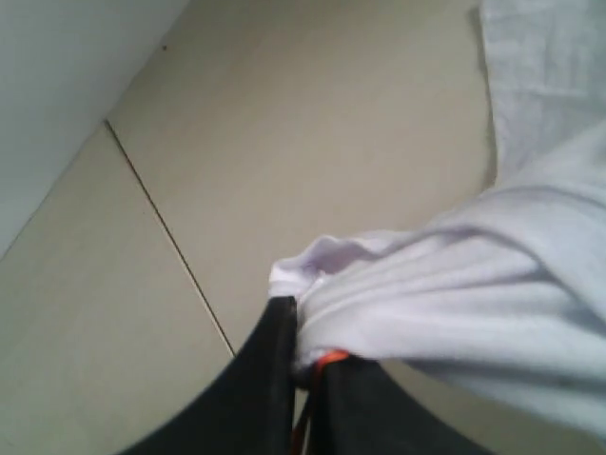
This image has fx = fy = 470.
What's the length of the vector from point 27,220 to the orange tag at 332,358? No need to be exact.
approx. 716 mm

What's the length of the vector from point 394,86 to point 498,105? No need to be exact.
approx. 91 mm

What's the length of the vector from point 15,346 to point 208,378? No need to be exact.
approx. 357 mm

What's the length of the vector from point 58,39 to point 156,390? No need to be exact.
approx. 391 mm

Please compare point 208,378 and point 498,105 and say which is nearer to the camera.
point 498,105

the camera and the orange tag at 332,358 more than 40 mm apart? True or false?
true

